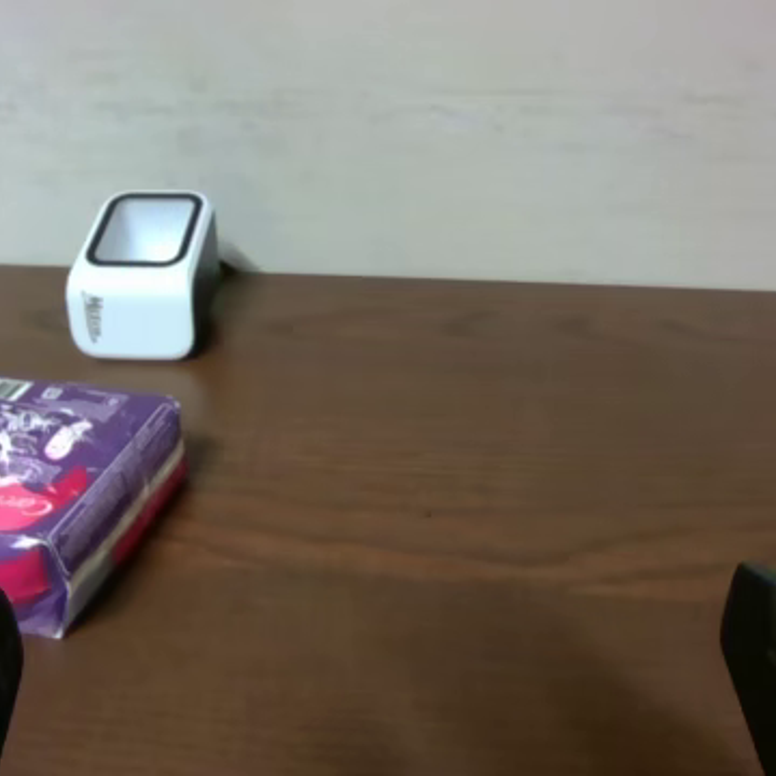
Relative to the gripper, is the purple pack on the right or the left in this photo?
Left.
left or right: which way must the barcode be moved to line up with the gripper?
Right.
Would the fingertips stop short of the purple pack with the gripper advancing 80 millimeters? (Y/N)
Y.
